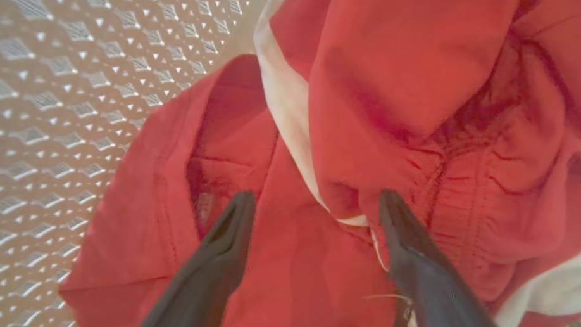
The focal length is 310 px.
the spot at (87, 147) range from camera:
13 centimeters
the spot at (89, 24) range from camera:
11 centimeters
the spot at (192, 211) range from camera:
14 centimeters
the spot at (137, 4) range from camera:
12 centimeters
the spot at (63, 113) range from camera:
12 centimeters
